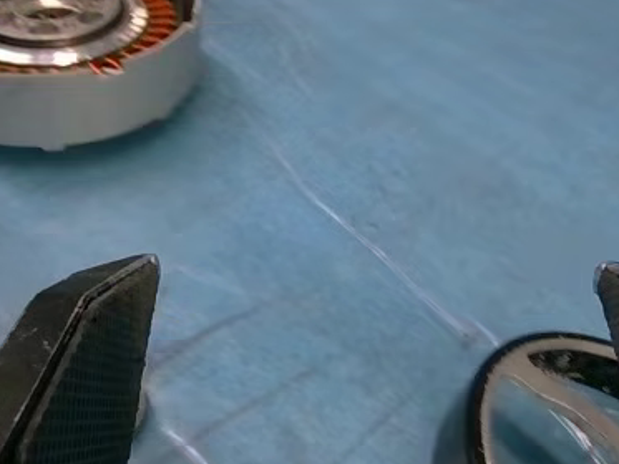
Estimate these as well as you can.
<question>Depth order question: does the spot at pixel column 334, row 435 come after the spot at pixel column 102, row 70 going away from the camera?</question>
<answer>no</answer>
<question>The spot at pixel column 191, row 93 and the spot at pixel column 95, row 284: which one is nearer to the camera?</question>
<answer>the spot at pixel column 95, row 284</answer>
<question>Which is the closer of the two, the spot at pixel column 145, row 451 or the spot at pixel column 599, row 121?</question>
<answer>the spot at pixel column 145, row 451</answer>
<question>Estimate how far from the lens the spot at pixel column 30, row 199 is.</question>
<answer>approx. 19.0 centimetres</answer>
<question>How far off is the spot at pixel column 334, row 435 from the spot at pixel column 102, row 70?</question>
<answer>approx. 11.8 centimetres</answer>
